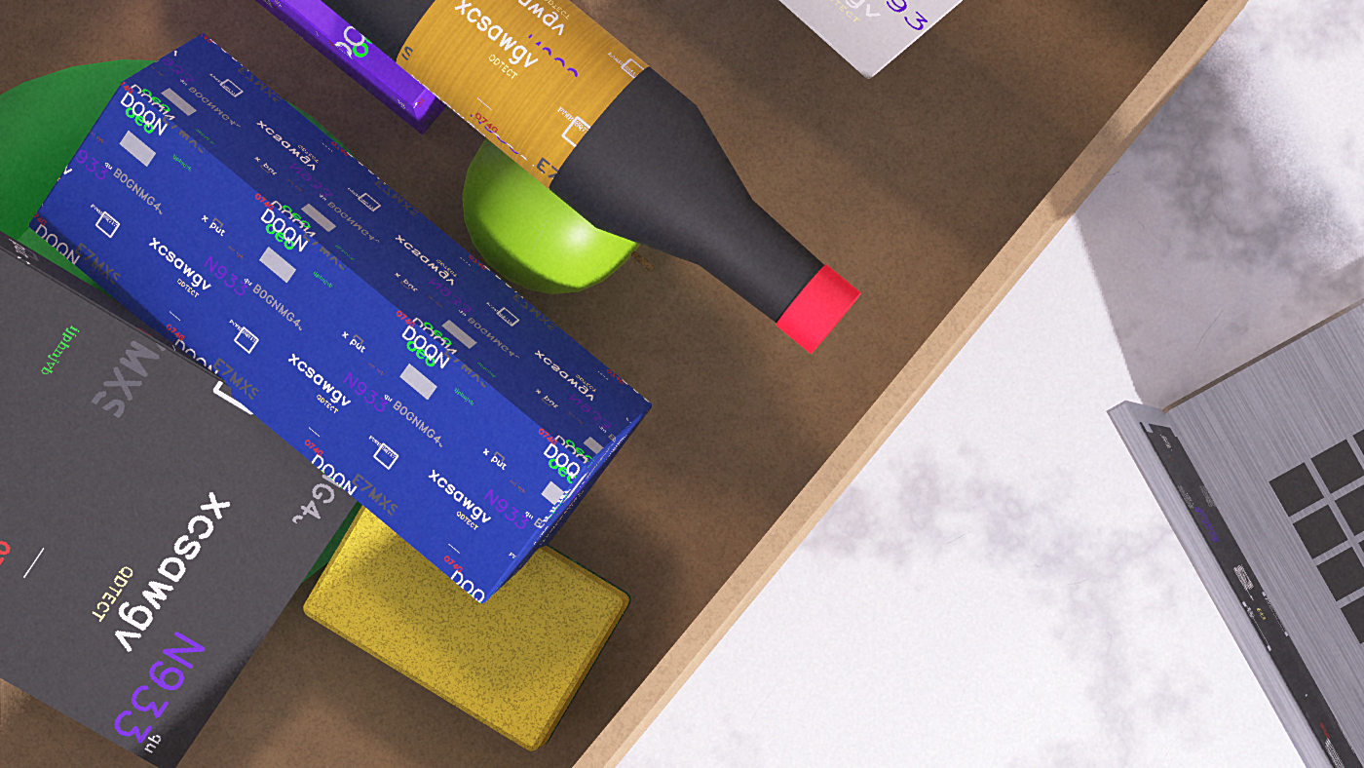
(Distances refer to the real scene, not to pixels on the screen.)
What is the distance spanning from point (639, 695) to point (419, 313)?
16.5 cm

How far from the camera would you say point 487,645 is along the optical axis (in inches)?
77.75

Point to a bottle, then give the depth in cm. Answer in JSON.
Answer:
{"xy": [605, 141], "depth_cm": 190.7}

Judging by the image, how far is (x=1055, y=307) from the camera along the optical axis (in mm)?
2038

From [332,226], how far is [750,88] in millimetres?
206

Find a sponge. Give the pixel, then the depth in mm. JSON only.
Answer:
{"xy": [468, 640], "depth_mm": 1976}

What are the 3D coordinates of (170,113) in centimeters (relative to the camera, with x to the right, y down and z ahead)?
(-19.2, -10.1, 192.3)

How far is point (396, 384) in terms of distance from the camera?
1922mm

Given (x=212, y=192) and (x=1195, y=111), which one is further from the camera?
(x=1195, y=111)

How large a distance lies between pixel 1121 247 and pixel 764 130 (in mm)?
150

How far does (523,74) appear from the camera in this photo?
1909 mm

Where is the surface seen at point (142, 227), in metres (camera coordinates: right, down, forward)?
(-0.204, -0.059, 1.939)

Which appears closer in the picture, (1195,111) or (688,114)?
(688,114)

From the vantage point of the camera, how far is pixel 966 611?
202.6 centimetres

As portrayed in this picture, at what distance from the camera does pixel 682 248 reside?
1923 mm

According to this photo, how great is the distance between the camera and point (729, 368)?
6.670 ft

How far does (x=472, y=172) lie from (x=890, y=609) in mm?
240

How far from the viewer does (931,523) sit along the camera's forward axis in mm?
2029
